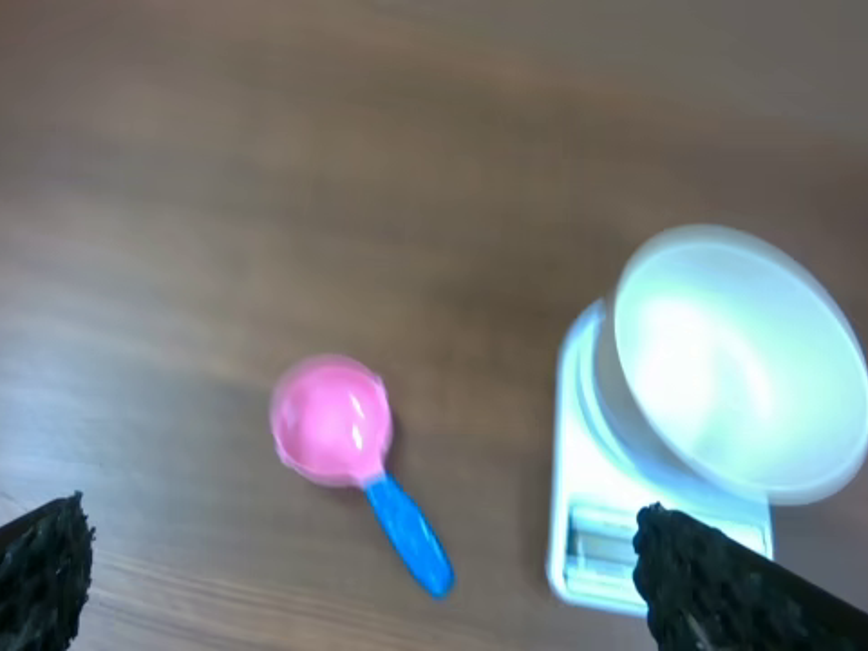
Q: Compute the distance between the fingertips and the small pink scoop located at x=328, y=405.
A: roughly 299 millimetres
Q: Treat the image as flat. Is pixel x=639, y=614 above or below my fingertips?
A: below
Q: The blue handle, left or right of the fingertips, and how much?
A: right by 23 millimetres
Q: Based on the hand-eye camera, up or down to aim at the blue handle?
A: down
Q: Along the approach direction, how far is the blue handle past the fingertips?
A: roughly 193 millimetres
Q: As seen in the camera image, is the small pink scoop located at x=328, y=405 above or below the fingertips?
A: above
